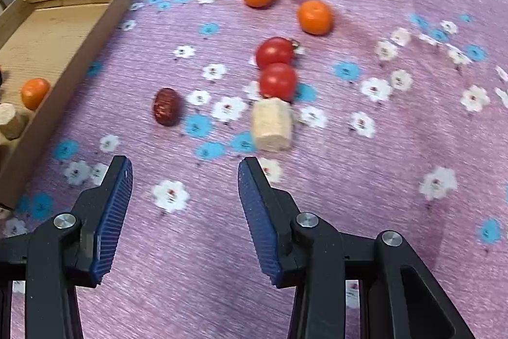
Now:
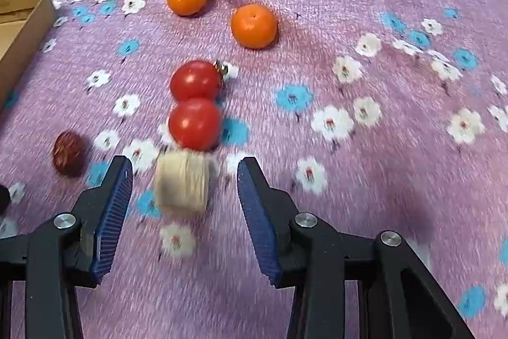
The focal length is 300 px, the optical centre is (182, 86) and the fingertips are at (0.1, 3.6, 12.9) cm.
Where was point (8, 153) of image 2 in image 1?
[97, 111]
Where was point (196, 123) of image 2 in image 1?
[281, 80]
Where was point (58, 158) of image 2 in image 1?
[160, 108]
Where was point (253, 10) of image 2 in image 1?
[315, 4]
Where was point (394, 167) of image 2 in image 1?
[423, 118]
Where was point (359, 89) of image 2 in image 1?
[395, 64]
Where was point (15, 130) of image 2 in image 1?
[103, 92]
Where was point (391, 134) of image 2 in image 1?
[420, 95]
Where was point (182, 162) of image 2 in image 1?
[274, 107]
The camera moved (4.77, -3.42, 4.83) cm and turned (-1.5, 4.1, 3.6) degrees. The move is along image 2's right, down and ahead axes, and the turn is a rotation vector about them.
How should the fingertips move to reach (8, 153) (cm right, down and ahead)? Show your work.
In image 1: (97, 111)
Lens distortion: too large to triangulate
Depth by eye ≈ 21.2 cm
Right of the camera ≈ -14.3 cm
Down from the camera ≈ 5.5 cm
From the fingertips = (right, down, depth) − fingertips = (-14.3, 5.5, 21.2) − (0.1, 3.6, 12.9) = (-14.4, 1.9, 8.3) cm
Would the fingertips close on that exact spot? no
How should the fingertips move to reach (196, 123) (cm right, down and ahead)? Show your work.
In image 1: (281, 80)
Lens distortion: too large to triangulate
Depth by eye ≈ 16.2 cm
Right of the camera = (x − centre x) × depth / focal length = (196 − 182) × 16.2 / 300 = 0.8 cm
Down from the camera = (y − centre y) × depth / focal length = (123 − 86) × 16.2 / 300 = 2.0 cm
From the fingertips = (right, down, depth) − fingertips = (0.8, 2.0, 16.2) − (0.1, 3.6, 12.9) = (0.7, -1.6, 3.3) cm
Would the fingertips close on that exact spot? no
